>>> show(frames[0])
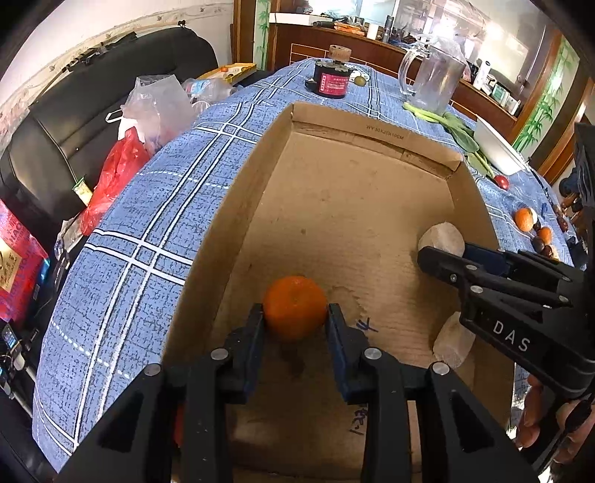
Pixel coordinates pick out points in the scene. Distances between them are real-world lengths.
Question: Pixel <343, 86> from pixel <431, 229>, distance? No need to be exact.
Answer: approx. 28cm

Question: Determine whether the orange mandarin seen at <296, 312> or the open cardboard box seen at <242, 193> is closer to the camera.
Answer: the orange mandarin

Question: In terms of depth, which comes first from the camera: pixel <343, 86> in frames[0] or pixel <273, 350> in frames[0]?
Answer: pixel <273, 350> in frames[0]

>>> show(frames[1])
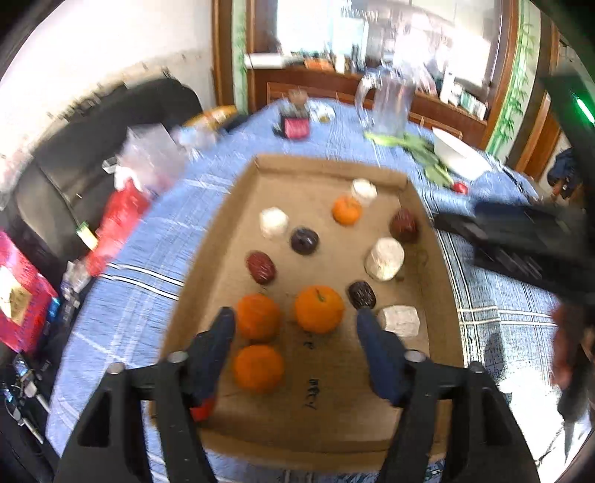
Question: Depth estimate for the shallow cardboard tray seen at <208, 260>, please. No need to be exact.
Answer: approx. 18cm

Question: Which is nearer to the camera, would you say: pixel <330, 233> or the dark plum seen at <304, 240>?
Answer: the dark plum seen at <304, 240>

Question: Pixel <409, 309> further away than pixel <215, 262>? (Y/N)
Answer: N

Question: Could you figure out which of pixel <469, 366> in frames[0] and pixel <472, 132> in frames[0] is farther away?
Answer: pixel <472, 132> in frames[0]

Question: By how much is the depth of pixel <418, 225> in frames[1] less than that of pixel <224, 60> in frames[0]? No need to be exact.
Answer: 69cm

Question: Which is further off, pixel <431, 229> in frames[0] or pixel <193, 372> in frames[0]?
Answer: pixel <431, 229> in frames[0]

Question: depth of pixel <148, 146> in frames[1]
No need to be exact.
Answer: approx. 51cm

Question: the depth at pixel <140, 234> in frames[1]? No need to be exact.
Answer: approx. 21cm

